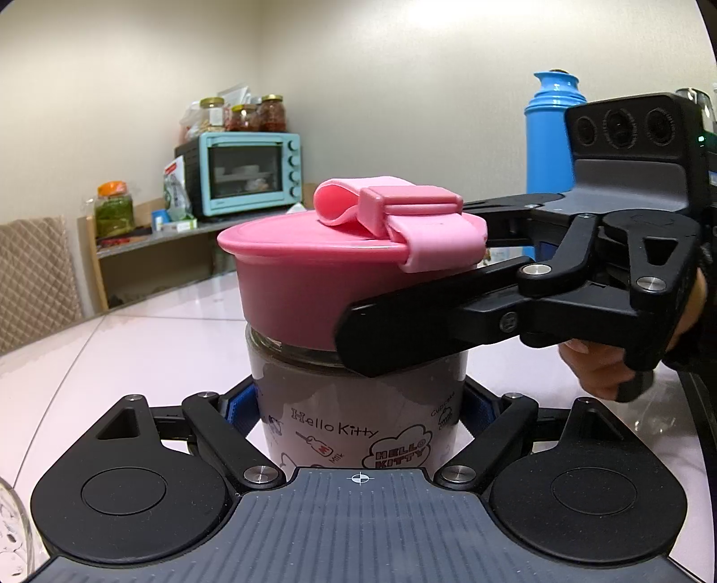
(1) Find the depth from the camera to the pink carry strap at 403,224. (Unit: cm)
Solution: ~7.5 cm
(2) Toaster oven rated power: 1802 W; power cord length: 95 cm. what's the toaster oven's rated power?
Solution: The toaster oven is rated at 1802 W.
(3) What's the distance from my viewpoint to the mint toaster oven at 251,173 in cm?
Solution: ~113.8 cm
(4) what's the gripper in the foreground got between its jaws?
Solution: a Hello Kitty cup with a pink lid
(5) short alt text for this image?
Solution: Grippers around a pink-lidded cup on a table
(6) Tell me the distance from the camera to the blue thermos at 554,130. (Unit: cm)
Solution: ~37.1 cm
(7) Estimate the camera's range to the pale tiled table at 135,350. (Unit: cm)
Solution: ~31.2 cm
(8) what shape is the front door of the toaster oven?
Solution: rectangular
